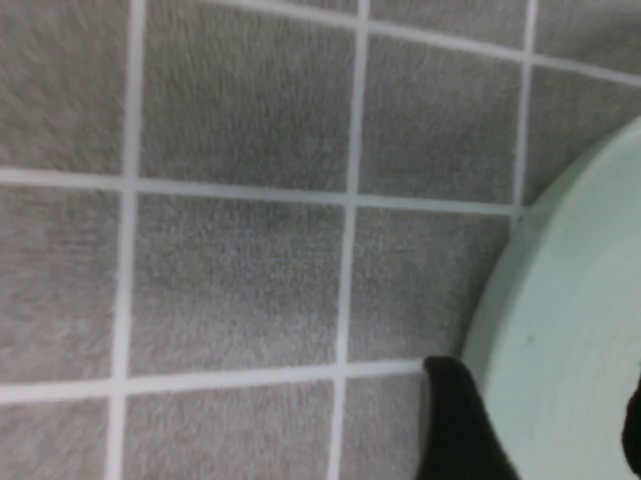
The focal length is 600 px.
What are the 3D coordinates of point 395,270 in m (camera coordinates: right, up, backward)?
(0.021, -0.006, -0.158)

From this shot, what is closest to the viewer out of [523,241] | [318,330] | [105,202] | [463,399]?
[463,399]

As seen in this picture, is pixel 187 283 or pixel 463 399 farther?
pixel 187 283

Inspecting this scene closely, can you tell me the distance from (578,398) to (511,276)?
0.154 feet

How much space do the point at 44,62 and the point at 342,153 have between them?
0.225 feet

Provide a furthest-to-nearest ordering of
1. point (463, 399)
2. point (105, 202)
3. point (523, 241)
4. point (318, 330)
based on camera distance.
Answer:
point (523, 241)
point (318, 330)
point (105, 202)
point (463, 399)

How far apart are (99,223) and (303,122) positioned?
0.053m

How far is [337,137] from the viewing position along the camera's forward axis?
15.0cm

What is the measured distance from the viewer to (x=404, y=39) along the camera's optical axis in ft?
0.513

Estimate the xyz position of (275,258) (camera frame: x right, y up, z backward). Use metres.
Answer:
(-0.010, -0.002, -0.145)

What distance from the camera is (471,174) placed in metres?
0.167

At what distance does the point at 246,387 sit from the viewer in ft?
0.469

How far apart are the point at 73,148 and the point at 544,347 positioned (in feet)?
0.453

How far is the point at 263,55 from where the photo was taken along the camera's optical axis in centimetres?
14.2

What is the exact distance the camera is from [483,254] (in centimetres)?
17.0

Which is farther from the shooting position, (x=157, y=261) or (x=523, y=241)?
(x=523, y=241)

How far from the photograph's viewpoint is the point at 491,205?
0.556 ft

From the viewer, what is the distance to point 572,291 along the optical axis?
7.19 inches

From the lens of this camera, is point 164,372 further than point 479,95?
No

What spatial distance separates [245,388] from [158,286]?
0.032 metres

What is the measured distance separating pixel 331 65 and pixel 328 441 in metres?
0.094

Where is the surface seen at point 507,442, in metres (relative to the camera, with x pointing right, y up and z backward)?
(0.055, -0.056, -0.176)

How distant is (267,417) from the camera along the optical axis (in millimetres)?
145
